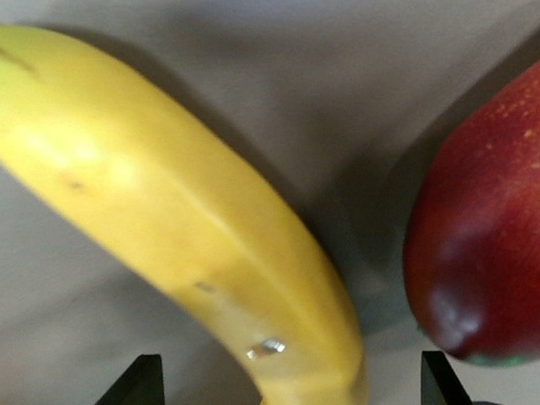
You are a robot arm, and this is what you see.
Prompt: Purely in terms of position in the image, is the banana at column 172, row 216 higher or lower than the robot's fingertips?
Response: higher

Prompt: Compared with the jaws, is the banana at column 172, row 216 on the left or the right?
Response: left

